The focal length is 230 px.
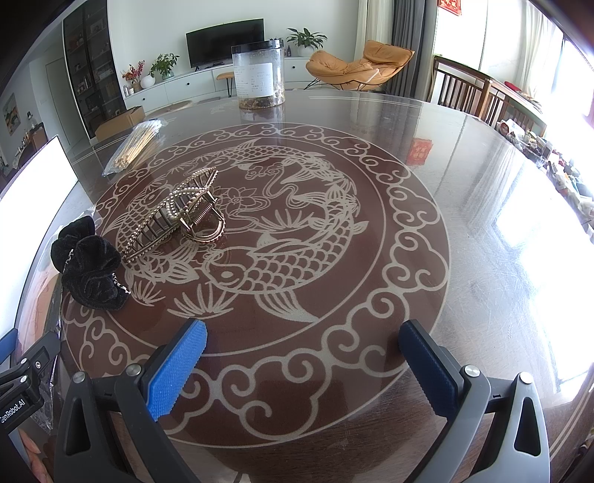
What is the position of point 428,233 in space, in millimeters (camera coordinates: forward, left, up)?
(152, -96, 16)

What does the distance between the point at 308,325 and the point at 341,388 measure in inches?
1.47

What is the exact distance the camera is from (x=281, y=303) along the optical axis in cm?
12.2

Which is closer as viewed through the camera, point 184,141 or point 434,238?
point 434,238

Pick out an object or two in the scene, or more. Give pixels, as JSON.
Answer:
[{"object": "clear jar", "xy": [259, 74]}, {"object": "round glass-topped table", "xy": [464, 223]}]

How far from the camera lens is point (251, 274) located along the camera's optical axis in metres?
0.132

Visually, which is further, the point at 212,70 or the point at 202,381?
the point at 212,70

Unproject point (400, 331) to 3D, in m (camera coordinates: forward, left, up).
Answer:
(0.106, -0.051, -0.040)

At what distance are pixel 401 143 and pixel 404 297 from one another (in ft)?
0.684

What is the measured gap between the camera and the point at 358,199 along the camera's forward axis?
0.172 metres

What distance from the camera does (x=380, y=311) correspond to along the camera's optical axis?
4.65 inches

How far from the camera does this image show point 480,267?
133 mm

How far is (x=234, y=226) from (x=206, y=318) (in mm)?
68

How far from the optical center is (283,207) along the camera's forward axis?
0.544 ft

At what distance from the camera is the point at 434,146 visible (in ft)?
0.807

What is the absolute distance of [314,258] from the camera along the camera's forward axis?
0.139 meters

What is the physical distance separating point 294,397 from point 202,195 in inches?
5.16

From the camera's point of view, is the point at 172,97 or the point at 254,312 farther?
the point at 172,97
